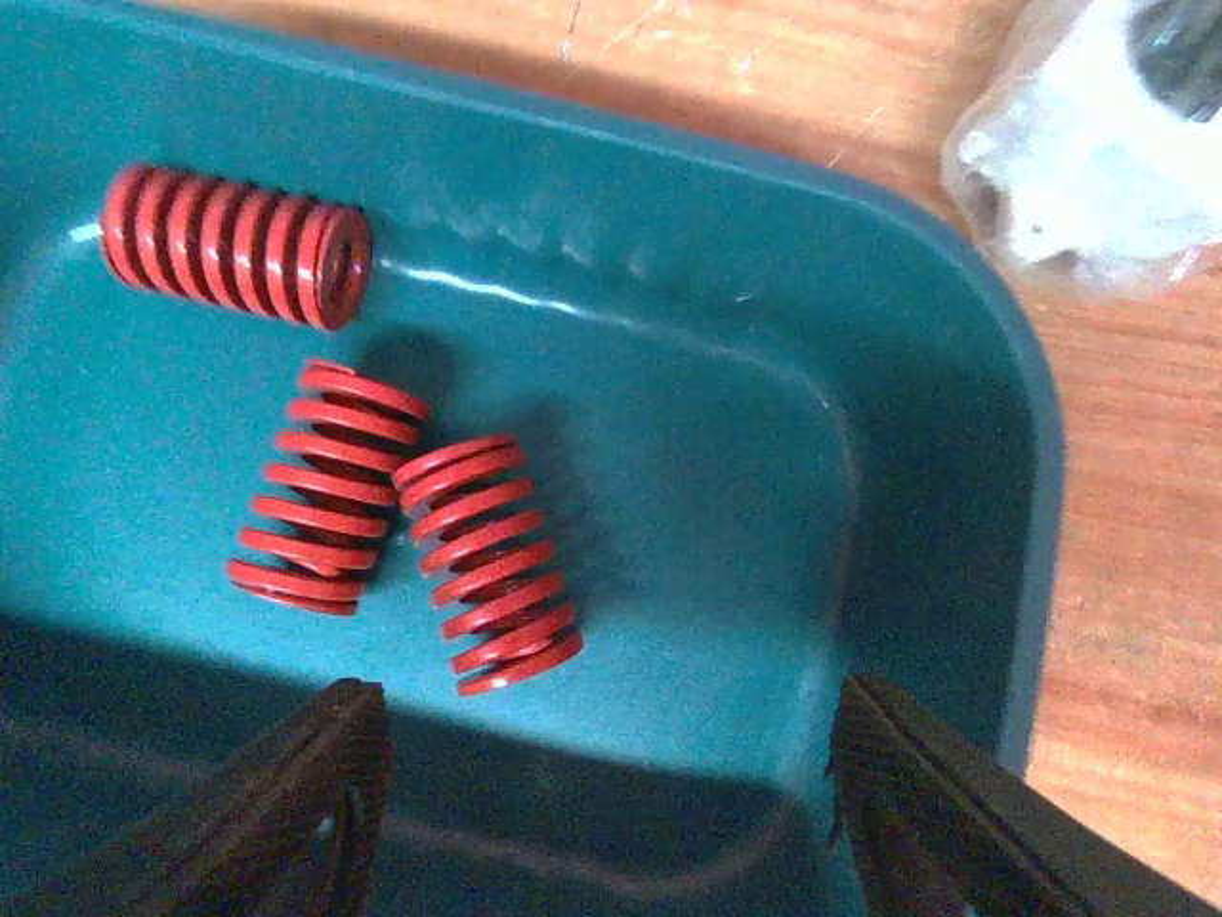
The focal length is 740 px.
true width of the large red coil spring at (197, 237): 0.028 m
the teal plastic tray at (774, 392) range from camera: 0.189 m
